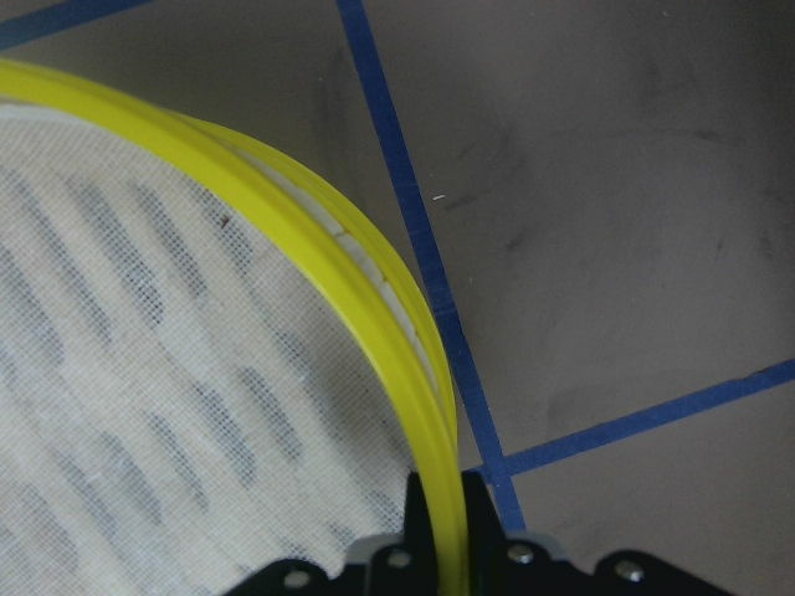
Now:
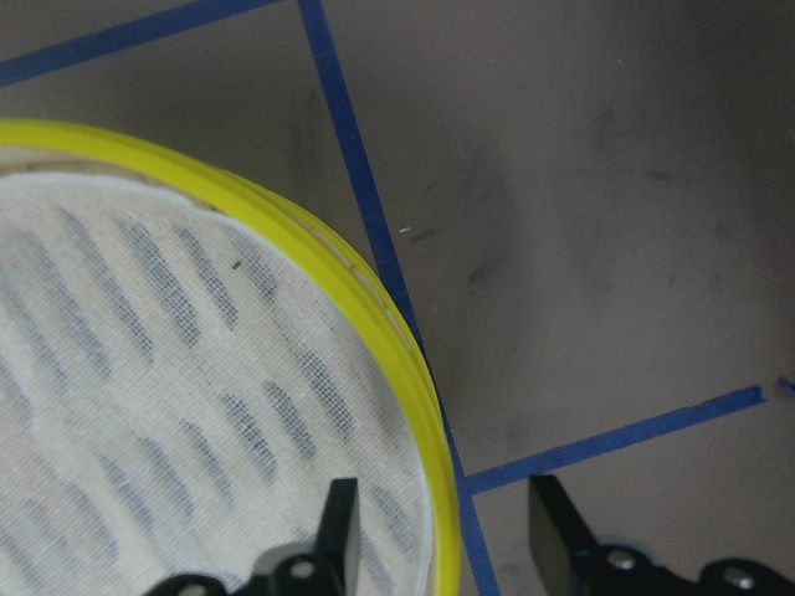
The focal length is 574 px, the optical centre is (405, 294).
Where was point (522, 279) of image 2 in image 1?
[563, 248]
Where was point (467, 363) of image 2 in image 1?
[506, 337]
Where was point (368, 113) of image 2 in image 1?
[398, 72]
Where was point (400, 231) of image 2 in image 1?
[434, 199]
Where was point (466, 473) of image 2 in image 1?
[505, 453]
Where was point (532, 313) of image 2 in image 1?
[573, 283]
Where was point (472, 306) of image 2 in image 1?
[511, 277]
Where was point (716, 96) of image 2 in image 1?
[766, 49]
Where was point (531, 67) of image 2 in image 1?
[571, 20]
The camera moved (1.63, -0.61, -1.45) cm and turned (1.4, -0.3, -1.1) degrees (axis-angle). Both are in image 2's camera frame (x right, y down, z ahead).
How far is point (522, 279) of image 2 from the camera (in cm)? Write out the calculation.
Same point in image 1: (563, 248)
Lens distortion: small
Corrected for the turn = (563, 248) rotated by (-1.4, 0.3, 1.1) degrees = (567, 265)
Disparity in x = 567 - 522 = 45 px
Pixels from centre = 567 - 405 = 162 px
Depth = (focal length × move right - pixels from centre × move ahead) / disparity = (574 × 1.63 - 162 × (-1.45)) / 45 = (935.62 - (-234.9)) / 45 = 1170.52 / 45 = 26.0 cm
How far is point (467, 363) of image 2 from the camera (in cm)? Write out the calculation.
Same point in image 1: (506, 337)
Lens distortion: small
Corrected for the turn = (506, 337) rotated by (-1.4, 0.3, 1.1) degrees = (508, 353)
Disparity in x = 508 - 467 = 41 px
Pixels from centre = 508 - 405 = 103 px
Depth = (focal length × move right - pixels from centre × move ahead) / disparity = (574 × 1.63 - 103 × (-1.45)) / 41 = (935.62 - (-149.35)) / 41 = 1084.97 / 41 = 26.5 cm
